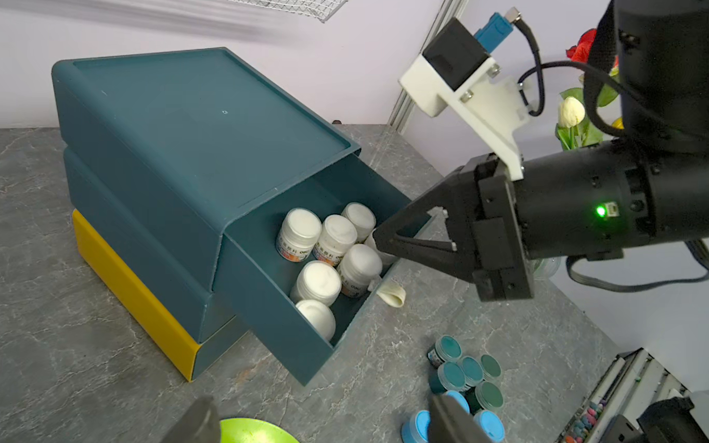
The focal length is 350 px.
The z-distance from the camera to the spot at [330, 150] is 32.1 centimetres.
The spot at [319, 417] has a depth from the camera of 38.6 centimetres.
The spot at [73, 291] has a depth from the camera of 35.5 centimetres.
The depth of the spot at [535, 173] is 19.9 centimetres.
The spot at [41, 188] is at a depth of 41.9 centimetres.
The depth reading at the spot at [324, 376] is 42.0 centimetres.
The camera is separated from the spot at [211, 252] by 22.7 centimetres.
